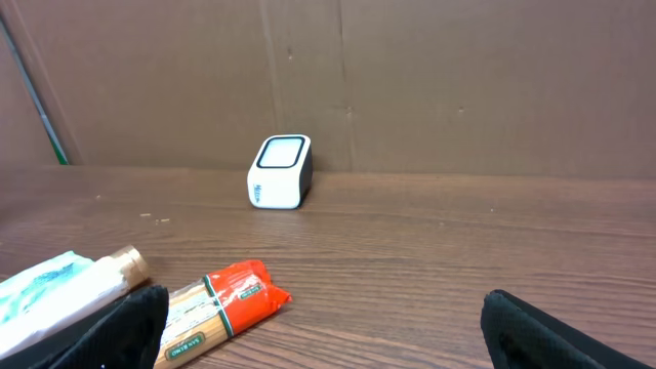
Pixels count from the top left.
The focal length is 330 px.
Measured across, the white barcode scanner at <281, 168> comes to 10.6 cm.
The spaghetti bag at <223, 302> has a depth from the camera of 31.5 cm.
The depth at the white barcode scanner at <281, 168> is 53.8 cm.
